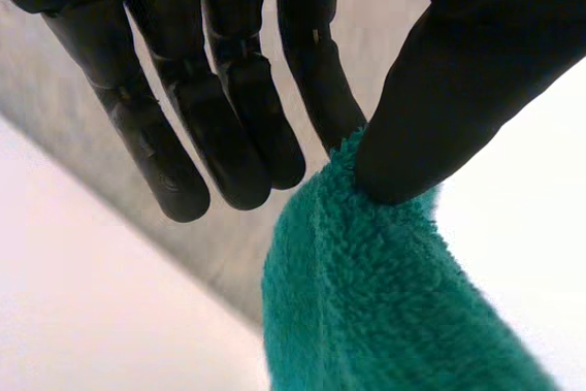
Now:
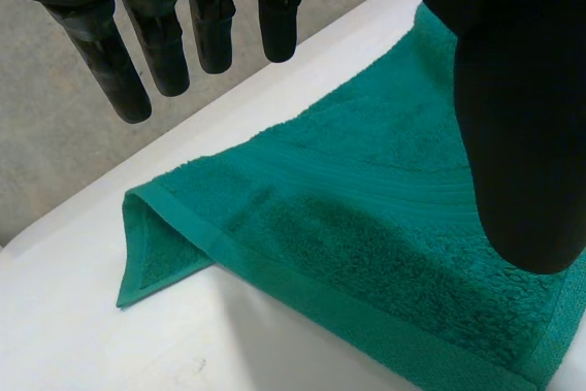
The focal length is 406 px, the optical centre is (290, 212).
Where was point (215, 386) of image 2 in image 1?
out of view
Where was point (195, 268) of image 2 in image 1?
out of view
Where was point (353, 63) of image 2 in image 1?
out of view
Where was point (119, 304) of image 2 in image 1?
out of view
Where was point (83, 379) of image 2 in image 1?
out of view
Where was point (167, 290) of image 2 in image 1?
out of view
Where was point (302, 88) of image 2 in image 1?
out of view
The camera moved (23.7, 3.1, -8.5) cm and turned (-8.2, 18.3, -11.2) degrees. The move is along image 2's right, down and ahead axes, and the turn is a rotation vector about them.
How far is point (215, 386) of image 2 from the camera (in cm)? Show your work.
Match in image 1: out of view, so can't triangulate
Depth ≈ 18.3 cm
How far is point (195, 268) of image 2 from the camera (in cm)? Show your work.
Match in image 1: out of view, so can't triangulate
Depth ≈ 26.8 cm
